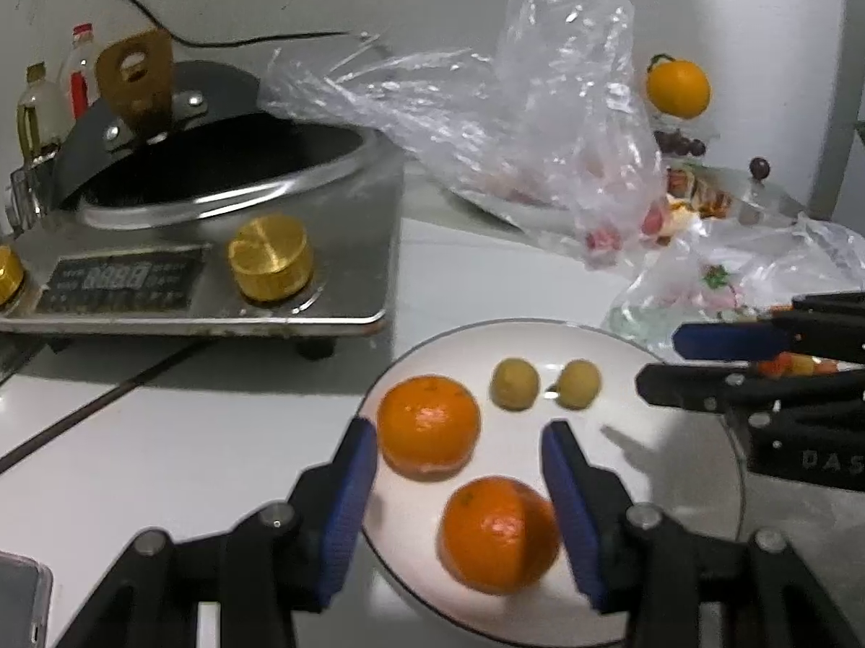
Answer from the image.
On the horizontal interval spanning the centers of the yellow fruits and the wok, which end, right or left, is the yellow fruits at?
right

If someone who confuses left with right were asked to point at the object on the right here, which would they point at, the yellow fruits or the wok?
the wok

